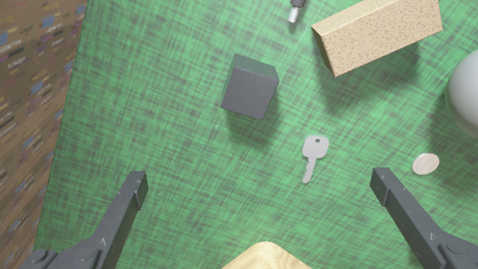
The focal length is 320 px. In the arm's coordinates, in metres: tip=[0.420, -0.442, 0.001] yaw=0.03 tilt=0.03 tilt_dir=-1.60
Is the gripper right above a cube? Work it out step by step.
Cube: at (249, 87)
Where the gripper would land: (252, 110)
Error right in the picture ≈ -0.003 m
Error up in the picture ≈ 0.016 m
Picture right, in the arm's axes = (cos(yaw), sin(yaw)) = (cos(0.03), sin(0.03)) = (1.000, 0.030)
Picture up, in the arm's axes = (-sin(yaw), cos(yaw)) = (-0.030, 1.000)
Move = error right · picture right + error up · picture up = -0.003 · (1.000, 0.030) + 0.016 · (-0.030, 1.000) = (-0.003, 0.016) m
Goal = tip + move = (0.420, -0.442) + (-0.003, 0.016) = (0.417, -0.426) m
Length of the move = √((-0.003)² + 0.016²) = 0.016 m
Lined up (within 0.02 m)? 0.016 < 0.02, so yes
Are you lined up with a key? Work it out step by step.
Key: at (313, 152)
Where the gripper would land: (252, 110)
Error right in the picture ≈ 0.051 m
Error up in the picture ≈ -0.053 m
Picture right, in the arm's axes = (cos(yaw), sin(yaw)) = (cos(0.03), sin(0.03)) = (1.000, 0.030)
Picture up, in the arm's axes = (-sin(yaw), cos(yaw)) = (-0.030, 1.000)
Move = error right · picture right + error up · picture up = 0.051 · (1.000, 0.030) + (-0.053) · (-0.030, 1.000) = (0.053, -0.051) m
Goal = tip + move = (0.420, -0.442) + (0.053, -0.051) = (0.473, -0.493) m
Length of the move = √(0.053² + (-0.051)²) = 0.074 m
Lined up (within 0.02 m)? 0.074 ≥ 0.02, so no
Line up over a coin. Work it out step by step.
Coin: at (425, 163)
Where the gripper would land: (252, 110)
Error right in the picture ≈ 0.149 m
Error up in the picture ≈ -0.067 m
Picture right, in the arm's axes = (cos(yaw), sin(yaw)) = (cos(0.03), sin(0.03)) = (1.000, 0.030)
Picture up, in the arm's axes = (-sin(yaw), cos(yaw)) = (-0.030, 1.000)
Move = error right · picture right + error up · picture up = 0.149 · (1.000, 0.030) + (-0.067) · (-0.030, 1.000) = (0.151, -0.063) m
Goal = tip + move = (0.420, -0.442) + (0.151, -0.063) = (0.571, -0.505) m
Length of the move = √(0.151² + (-0.063)²) = 0.164 m
Lined up to begin with (within 0.02 m)? 0.164 ≥ 0.02, so no
